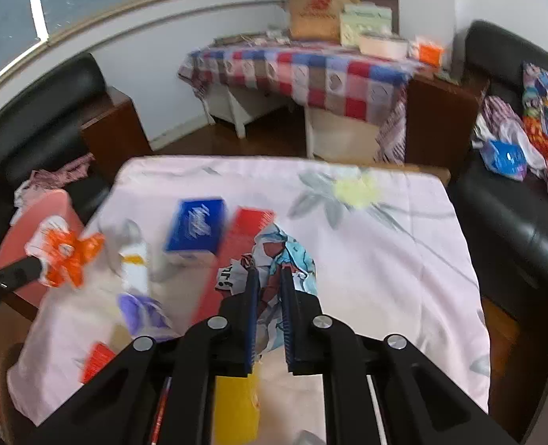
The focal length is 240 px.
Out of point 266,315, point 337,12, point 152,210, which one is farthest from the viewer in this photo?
point 337,12

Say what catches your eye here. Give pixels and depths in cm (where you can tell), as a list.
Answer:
- floral cloth [386,237]: 22.3 cm
- black sofa [524,229]

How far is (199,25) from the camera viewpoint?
1.091m

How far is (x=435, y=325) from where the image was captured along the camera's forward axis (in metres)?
0.161

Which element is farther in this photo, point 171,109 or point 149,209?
point 171,109

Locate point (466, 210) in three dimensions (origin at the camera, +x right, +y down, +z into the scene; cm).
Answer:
(44.5, -2.2, 43.2)

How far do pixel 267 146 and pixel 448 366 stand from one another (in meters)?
1.271

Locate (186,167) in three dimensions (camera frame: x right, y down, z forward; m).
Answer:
(-0.130, -0.082, 0.341)

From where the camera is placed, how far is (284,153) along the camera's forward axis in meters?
1.214

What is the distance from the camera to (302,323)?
82mm

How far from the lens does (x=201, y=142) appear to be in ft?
4.594

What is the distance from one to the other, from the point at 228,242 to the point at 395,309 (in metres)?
0.163

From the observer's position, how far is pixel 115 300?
21.6cm

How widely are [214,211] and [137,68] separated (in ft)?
4.486

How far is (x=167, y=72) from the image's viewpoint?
1171 millimetres

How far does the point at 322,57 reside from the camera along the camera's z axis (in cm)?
63.7

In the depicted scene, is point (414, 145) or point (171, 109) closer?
point (414, 145)

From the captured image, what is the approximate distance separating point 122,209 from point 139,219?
0.155 feet
